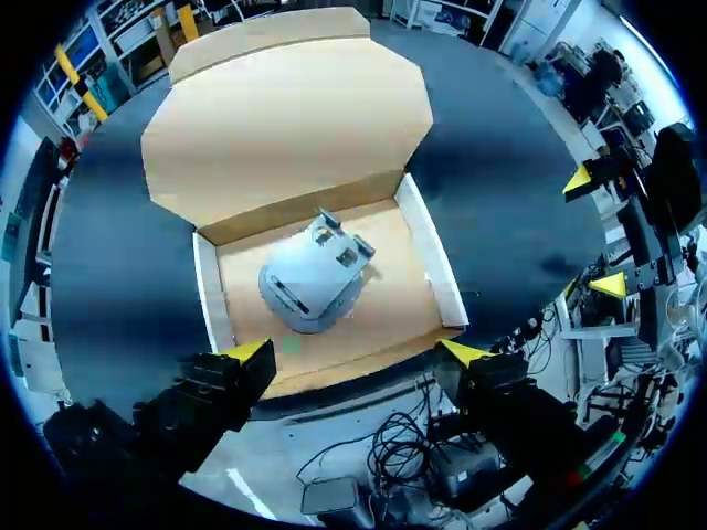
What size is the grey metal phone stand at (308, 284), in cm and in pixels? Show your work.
Real size ≈ 8.8 cm
Edges: (281, 317), (349, 236)
Apparent size = √((349 − 281)² + (317 − 236)²) = 106 px
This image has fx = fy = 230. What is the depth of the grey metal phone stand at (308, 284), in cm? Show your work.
Distance = focal length × real size / apparent size = 230 × 8.8 / 106 = 19.1 cm
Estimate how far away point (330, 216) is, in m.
0.191
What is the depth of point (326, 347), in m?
0.187
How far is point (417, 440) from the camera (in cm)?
70.8
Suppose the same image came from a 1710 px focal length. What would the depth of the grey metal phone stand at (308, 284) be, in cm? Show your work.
Distance = focal length × real size / apparent size = 1710 × 8.8 / 106 = 142.0 cm
